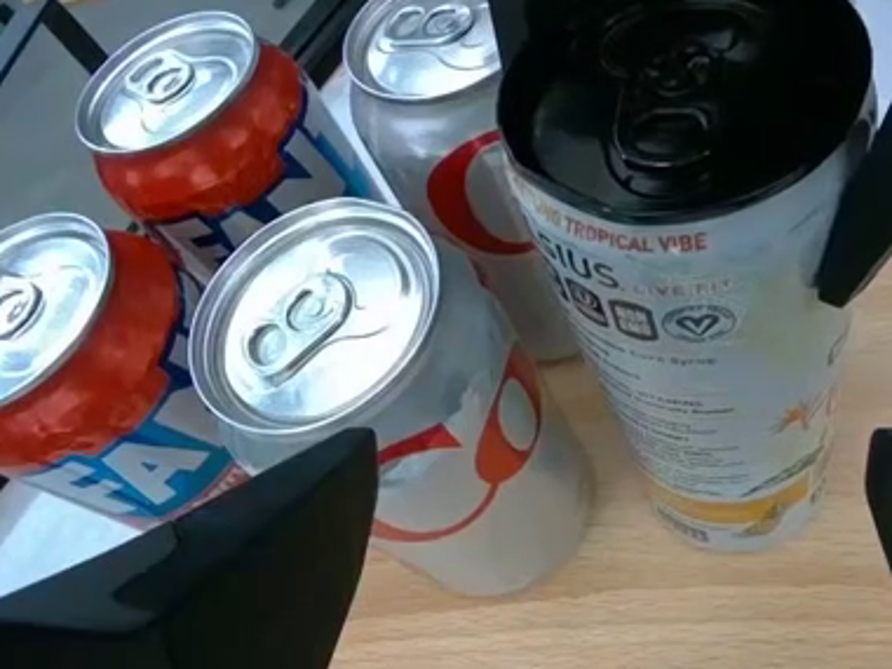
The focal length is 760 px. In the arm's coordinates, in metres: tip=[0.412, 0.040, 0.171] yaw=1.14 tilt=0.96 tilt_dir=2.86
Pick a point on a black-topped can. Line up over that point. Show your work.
Black-topped can: at (693, 249)
Where the gripper would land: (682, 644)
Offset right in the image ~ 0.015 m
Offset up in the image ~ 0.021 m
Image right, in the arm's axes = (cos(yaw), sin(yaw)) = (cos(1.14), sin(1.14)) = (0.418, 0.909)
Image up, in the arm's axes = (-sin(yaw), cos(yaw)) = (-0.909, 0.418)
Move = offset right * image right + offset up * image up = 0.015 * (0.418, 0.909) + 0.021 * (-0.909, 0.418) = (-0.013, 0.022) m
Goal = tip + move = (0.412, 0.040) + (-0.013, 0.022) = (0.399, 0.062) m
Length of the move = sqrt((-0.013)**2 + 0.022**2) = 0.026 m
Lined up already (within 0.02 m)? 0.026 >= 0.02, so no
